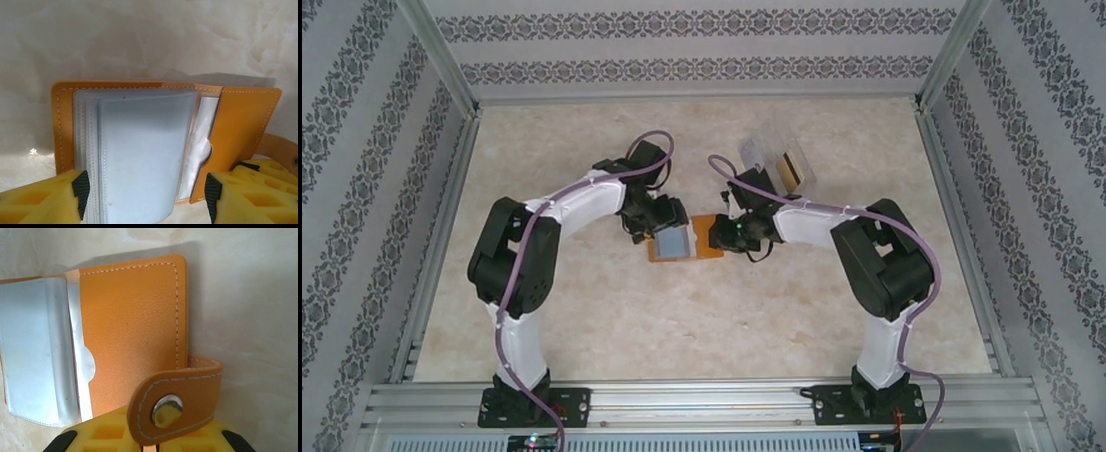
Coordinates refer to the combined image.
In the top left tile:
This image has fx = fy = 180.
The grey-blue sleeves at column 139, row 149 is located two centimetres from the end effector's fingertips.
